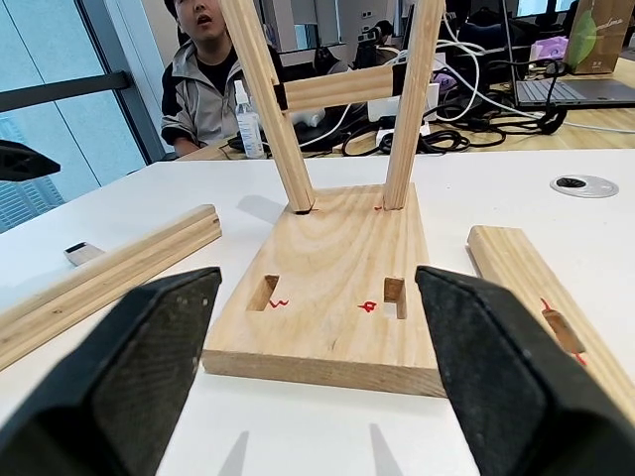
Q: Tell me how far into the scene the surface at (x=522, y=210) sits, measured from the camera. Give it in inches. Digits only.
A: 11.5
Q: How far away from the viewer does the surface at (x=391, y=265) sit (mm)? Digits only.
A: 213
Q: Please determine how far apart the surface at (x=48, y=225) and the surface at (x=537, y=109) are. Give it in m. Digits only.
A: 0.904
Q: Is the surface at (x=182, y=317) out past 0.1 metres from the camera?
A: No.
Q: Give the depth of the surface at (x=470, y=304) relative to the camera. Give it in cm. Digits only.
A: 6.8
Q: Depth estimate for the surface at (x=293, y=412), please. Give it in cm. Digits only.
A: 16.0
